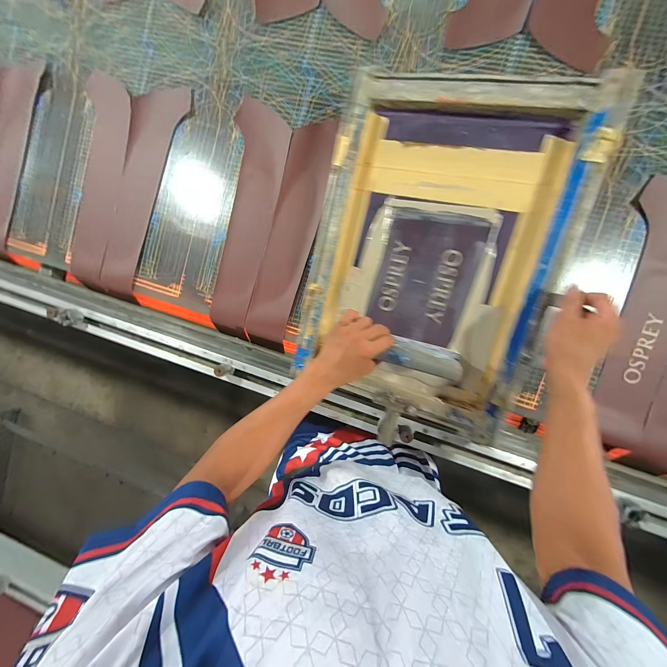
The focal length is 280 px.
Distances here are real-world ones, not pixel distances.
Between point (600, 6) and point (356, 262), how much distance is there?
60.8 centimetres

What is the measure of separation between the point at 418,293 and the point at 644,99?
0.505 meters

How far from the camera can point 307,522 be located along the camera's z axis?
11.50 inches

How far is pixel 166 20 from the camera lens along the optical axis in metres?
0.638

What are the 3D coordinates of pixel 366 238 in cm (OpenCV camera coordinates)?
(6.1, -17.7, 52.1)

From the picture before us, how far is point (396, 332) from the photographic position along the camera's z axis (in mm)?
523

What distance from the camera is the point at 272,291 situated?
605 mm

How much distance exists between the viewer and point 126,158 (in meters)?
0.660

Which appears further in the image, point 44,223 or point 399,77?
point 44,223

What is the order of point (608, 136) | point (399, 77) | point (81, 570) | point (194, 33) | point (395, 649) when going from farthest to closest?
1. point (194, 33)
2. point (399, 77)
3. point (608, 136)
4. point (81, 570)
5. point (395, 649)

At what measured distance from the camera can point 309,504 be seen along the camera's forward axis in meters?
0.335

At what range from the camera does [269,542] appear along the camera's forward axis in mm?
249

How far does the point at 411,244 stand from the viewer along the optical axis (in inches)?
19.56

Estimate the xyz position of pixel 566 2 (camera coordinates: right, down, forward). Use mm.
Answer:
(414, -589, 497)

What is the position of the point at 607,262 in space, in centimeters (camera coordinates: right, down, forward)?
(48.6, -12.6, 49.7)

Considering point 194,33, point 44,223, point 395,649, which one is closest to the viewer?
point 395,649

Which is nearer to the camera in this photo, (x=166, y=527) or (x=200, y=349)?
(x=166, y=527)

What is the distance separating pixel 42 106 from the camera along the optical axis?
2.263 feet

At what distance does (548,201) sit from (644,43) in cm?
36.9

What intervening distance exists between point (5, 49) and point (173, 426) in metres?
1.439

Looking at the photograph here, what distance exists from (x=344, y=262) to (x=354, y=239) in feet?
0.151

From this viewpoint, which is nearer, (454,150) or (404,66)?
(454,150)

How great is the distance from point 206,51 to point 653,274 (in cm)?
99.4
